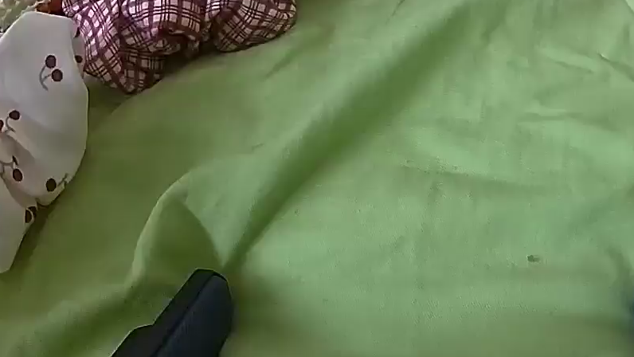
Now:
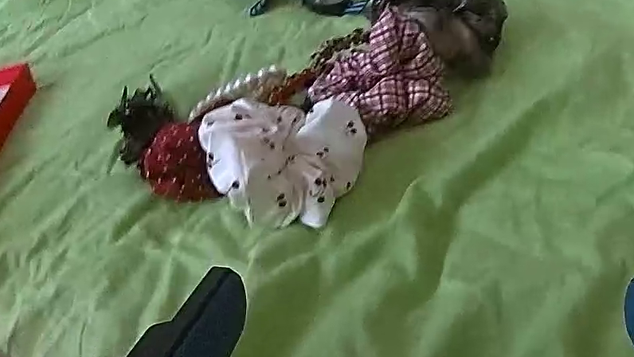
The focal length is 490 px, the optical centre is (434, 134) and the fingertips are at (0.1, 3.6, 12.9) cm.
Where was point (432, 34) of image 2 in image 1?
out of view
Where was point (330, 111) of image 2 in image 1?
[12, 36]
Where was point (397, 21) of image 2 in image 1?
out of view
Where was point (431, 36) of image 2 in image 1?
out of view
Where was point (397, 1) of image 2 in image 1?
out of view
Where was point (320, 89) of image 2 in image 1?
out of view
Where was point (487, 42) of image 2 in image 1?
out of view
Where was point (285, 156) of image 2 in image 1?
out of view
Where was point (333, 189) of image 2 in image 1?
[19, 197]
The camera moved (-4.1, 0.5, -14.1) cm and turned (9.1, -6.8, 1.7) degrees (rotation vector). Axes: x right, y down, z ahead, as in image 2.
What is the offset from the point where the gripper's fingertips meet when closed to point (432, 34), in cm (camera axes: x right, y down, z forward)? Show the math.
Match in image 1: out of view, so can't triangulate
Depth ~ 30.9 cm
Right of the camera = (x - centre x) * depth / focal length = (432 - 434) * 30.9 / 490 = -0.1 cm
Down from the camera = (y - centre y) * depth / focal length = (34 - 134) * 30.9 / 490 = -6.3 cm
From the fingertips = (right, down, depth) - fingertips = (-0.1, -6.3, 30.9) - (0.1, 3.6, 12.9) = (-0.2, -9.9, 18.0) cm
Between the fingers? no
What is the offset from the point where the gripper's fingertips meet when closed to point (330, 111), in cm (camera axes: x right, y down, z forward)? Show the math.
Match in image 1: (12, 36)
Lens distortion: too large to triangulate
Depth ~ 24.4 cm
Right of the camera = (x - centre x) * depth / focal length = (330 - 434) * 24.4 / 490 = -5.2 cm
Down from the camera = (y - centre y) * depth / focal length = (111 - 134) * 24.4 / 490 = -1.1 cm
From the fingertips = (right, down, depth) - fingertips = (-5.2, -1.1, 24.4) - (0.1, 3.6, 12.9) = (-5.3, -4.7, 11.5) cm
Between the fingers? no
